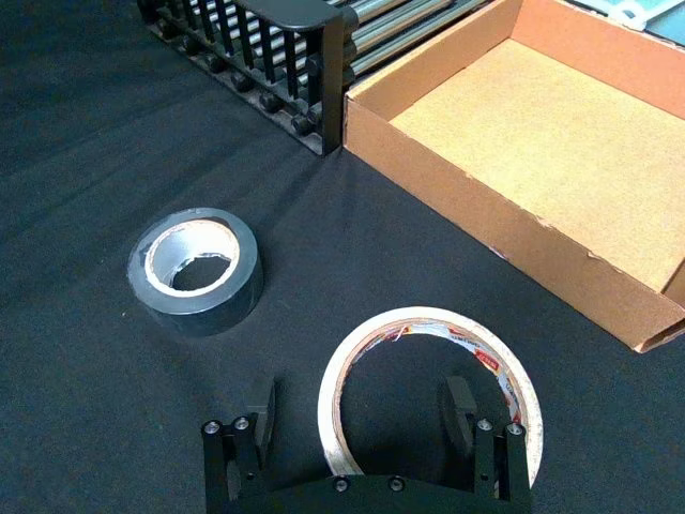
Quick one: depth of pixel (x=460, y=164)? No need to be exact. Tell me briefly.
It's about 0.27 meters away.

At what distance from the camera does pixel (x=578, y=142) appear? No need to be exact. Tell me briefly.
The depth is 0.28 meters.

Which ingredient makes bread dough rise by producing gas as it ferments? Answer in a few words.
Yeast

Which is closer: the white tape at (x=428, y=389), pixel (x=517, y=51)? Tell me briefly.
That would be the white tape at (x=428, y=389).

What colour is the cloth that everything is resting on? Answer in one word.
Black

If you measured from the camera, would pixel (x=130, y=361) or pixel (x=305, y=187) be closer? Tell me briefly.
pixel (x=130, y=361)

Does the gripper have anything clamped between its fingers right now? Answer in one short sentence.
No, its fingers are open, with one side of the pale ring-shaped roll between them.

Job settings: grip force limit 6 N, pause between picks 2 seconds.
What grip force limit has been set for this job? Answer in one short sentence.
The grip force limit is 6 N.

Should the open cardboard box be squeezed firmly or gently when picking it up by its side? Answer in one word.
Gently

